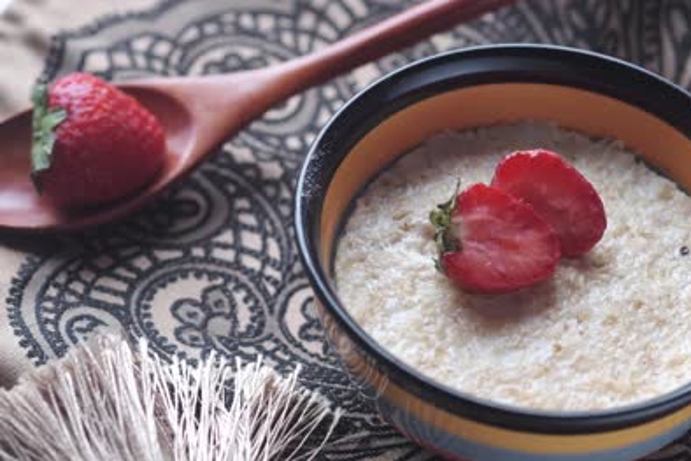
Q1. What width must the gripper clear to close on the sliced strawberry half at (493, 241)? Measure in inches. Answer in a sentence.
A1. Measured across, the sliced strawberry half at (493, 241) comes to 1.0 in.

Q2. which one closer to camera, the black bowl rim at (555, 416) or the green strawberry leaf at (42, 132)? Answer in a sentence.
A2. Between the black bowl rim at (555, 416) and the green strawberry leaf at (42, 132), the one more in the foreground is the black bowl rim.

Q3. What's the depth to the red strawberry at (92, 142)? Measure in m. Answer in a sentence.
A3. From where the picture was taken, the red strawberry at (92, 142) is about 0.511 m away.

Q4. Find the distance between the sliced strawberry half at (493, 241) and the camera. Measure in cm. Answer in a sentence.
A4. Measured from the camera, the sliced strawberry half at (493, 241) is 46.9 cm away.

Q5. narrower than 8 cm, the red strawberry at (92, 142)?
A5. Yes.

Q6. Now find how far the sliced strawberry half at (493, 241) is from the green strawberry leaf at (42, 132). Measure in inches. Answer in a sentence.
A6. The sliced strawberry half at (493, 241) lies at a distance from the green strawberry leaf at (42, 132) of about 5.1 in.

